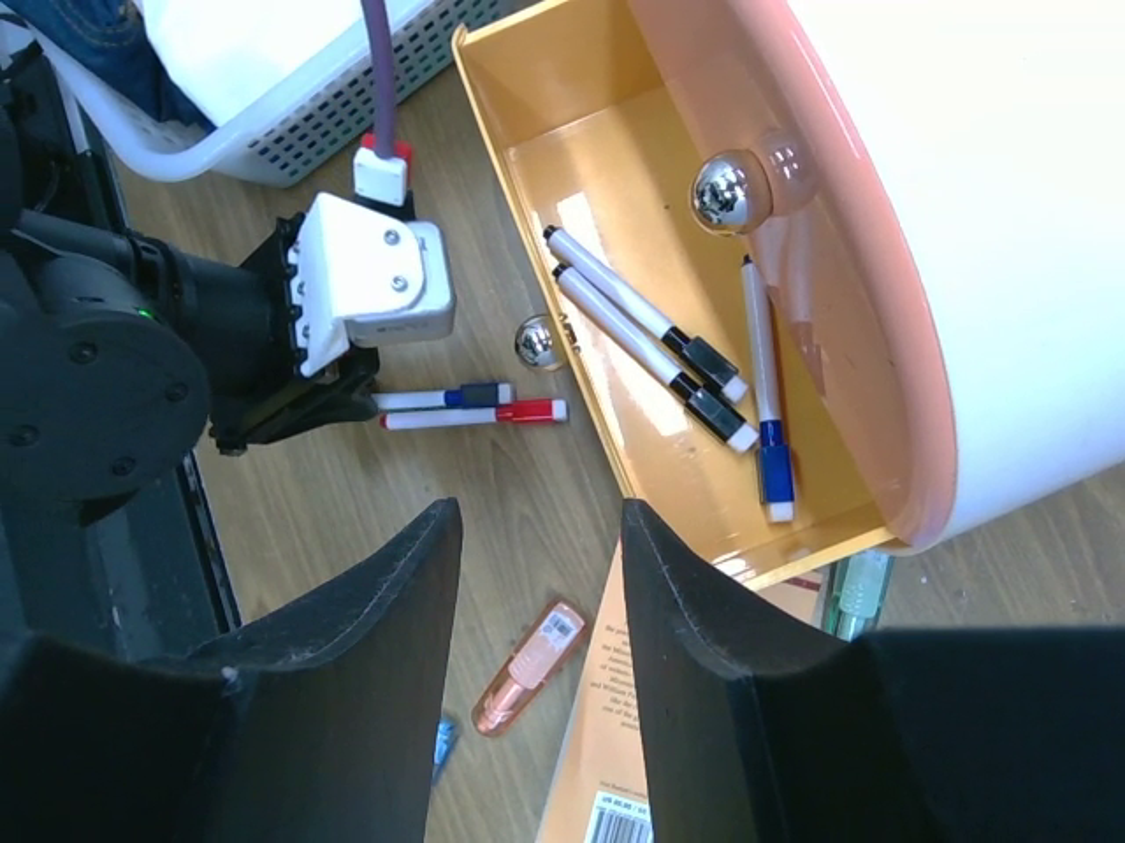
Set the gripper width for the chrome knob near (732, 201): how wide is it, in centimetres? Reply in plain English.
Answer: The physical width of the chrome knob near (732, 201) comes out to 2.1 centimetres.
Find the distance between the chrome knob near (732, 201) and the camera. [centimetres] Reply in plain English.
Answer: Measured from the camera, the chrome knob near (732, 201) is 18.4 centimetres away.
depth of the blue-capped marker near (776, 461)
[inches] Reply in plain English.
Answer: The depth of the blue-capped marker near (776, 461) is 10.7 inches.
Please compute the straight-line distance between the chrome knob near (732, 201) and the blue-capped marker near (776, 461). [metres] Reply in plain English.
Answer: Going straight from the chrome knob near (732, 201) to the blue-capped marker near (776, 461) covers 0.122 metres.
